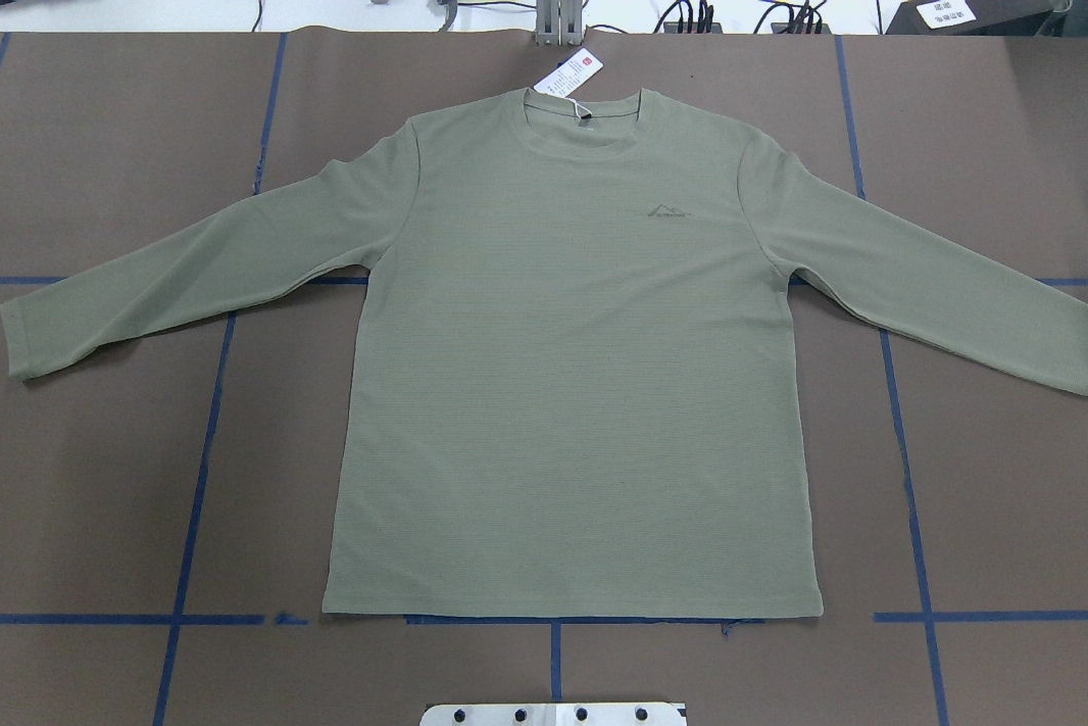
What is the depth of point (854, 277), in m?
0.901
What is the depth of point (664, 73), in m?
1.020
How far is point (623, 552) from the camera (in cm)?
78.2
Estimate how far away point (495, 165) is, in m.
0.956
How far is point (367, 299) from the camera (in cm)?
87.6
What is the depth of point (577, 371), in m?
0.857
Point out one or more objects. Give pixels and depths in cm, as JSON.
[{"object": "olive green long-sleeve shirt", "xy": [575, 383], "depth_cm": 85.2}, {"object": "aluminium frame post", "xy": [558, 21], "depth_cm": 99.0}, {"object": "white paper hang tag", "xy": [572, 73], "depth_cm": 101.6}, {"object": "black labelled box", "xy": [927, 17], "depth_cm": 110.2}]
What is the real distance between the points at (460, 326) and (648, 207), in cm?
29.1
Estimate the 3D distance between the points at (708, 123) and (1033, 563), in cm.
66.7
